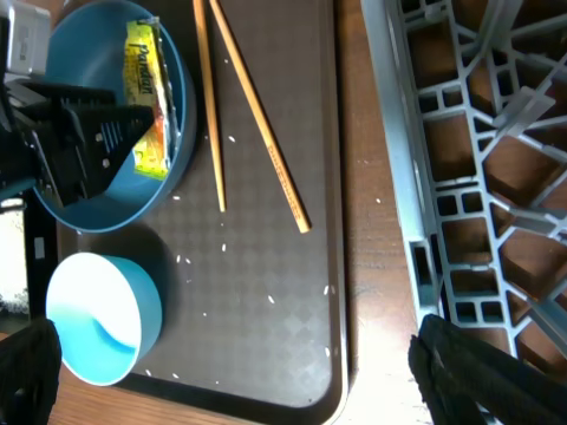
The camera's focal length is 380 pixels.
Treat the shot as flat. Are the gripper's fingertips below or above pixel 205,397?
In the shot, the gripper's fingertips are above pixel 205,397.
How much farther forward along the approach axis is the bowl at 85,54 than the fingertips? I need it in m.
0.325 meters more.
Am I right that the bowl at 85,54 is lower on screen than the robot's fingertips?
No.
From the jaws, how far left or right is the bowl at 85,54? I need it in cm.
It's 14.2 centimeters left.
